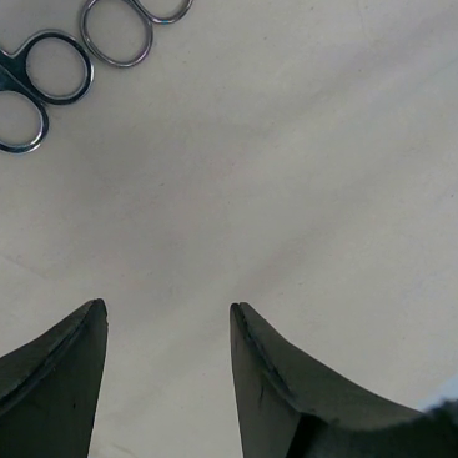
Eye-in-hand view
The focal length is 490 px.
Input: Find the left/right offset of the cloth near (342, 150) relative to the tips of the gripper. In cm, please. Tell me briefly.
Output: Just about 7.9 centimeters right.
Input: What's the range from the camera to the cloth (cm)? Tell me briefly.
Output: Maybe 23.8 centimeters.
